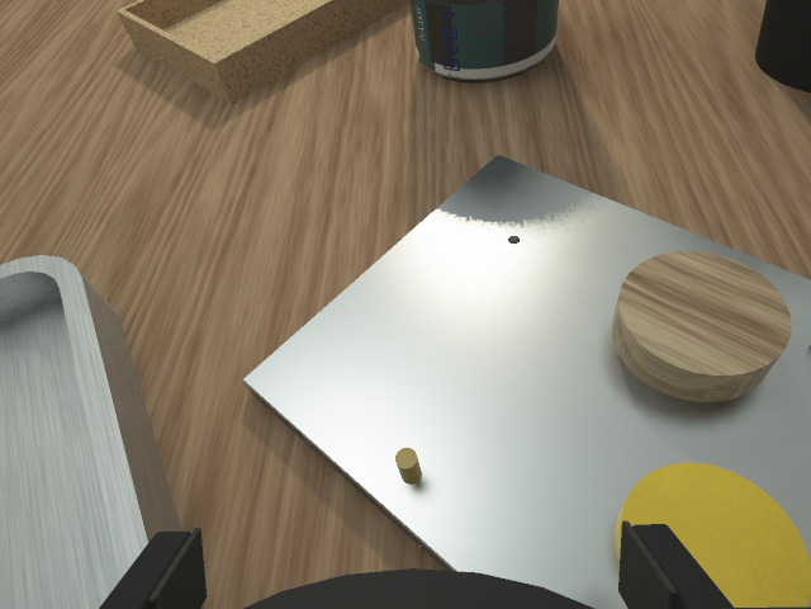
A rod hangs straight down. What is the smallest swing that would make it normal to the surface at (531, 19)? 90 degrees
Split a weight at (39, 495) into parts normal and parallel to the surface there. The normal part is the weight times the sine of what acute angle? 90 degrees
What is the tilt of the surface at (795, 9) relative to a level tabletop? 83 degrees
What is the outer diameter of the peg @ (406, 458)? 0.2 inches
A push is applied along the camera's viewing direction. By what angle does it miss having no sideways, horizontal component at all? 39 degrees
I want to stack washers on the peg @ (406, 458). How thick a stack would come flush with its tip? 0.4 inches
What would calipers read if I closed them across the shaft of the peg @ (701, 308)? 1.7 inches
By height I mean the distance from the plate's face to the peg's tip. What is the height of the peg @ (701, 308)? 0.6 inches
